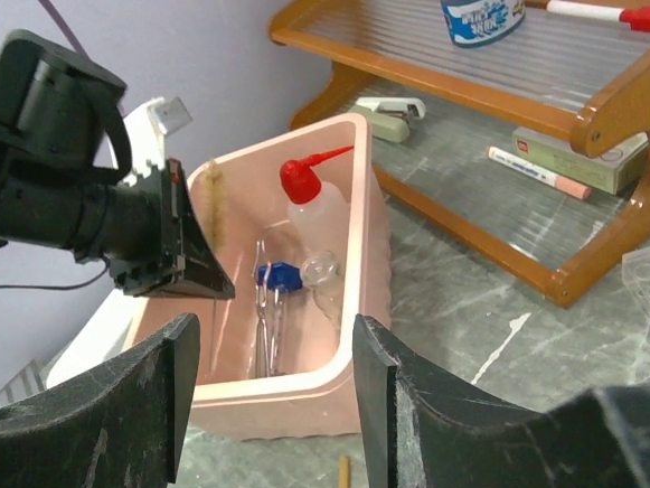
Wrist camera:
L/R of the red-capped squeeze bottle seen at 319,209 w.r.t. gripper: Right
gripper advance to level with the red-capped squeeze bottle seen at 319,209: 10.4 inches
